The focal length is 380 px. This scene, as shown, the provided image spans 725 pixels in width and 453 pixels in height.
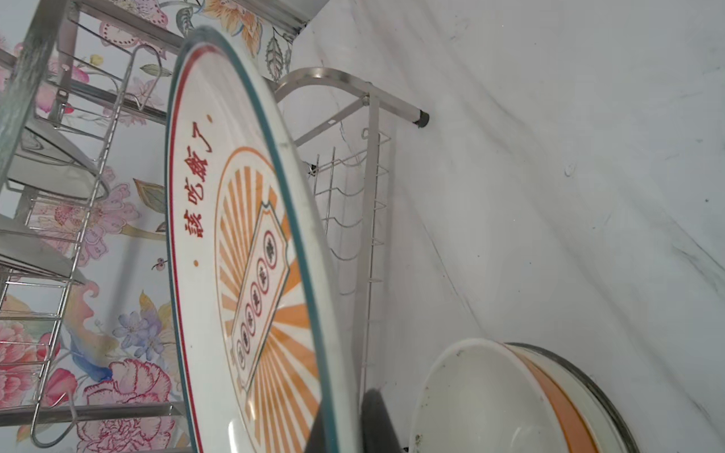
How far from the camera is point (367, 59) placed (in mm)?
546

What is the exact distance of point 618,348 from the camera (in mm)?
246

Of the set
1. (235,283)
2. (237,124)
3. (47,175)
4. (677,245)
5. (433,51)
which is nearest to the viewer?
(237,124)

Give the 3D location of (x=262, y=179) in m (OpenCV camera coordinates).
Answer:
(-0.036, -0.016, 0.135)

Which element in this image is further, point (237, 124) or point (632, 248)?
point (632, 248)

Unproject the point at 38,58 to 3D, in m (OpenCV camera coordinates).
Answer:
(-0.187, -0.091, 0.210)

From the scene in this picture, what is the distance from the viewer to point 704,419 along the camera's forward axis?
212mm

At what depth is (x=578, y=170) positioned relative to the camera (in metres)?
0.28

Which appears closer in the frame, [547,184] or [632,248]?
[632,248]

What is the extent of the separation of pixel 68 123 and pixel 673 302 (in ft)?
2.48

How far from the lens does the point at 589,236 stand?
0.27 meters

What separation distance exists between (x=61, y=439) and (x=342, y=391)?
0.66 m

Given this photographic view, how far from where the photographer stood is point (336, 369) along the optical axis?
0.232 ft

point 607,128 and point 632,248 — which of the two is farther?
point 607,128

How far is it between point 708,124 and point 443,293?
0.714 feet

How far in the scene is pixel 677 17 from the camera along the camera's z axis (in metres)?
0.25

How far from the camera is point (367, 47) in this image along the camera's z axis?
55.3cm

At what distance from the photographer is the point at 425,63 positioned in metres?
0.44

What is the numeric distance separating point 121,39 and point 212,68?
67.7 centimetres

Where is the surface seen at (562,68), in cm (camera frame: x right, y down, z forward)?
(16.1, -12.1, 30.7)

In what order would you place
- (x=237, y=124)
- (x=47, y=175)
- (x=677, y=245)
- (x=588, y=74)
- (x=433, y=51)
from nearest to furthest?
(x=237, y=124), (x=677, y=245), (x=588, y=74), (x=47, y=175), (x=433, y=51)

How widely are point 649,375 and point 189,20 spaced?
0.84 m

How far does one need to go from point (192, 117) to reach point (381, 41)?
1.406ft
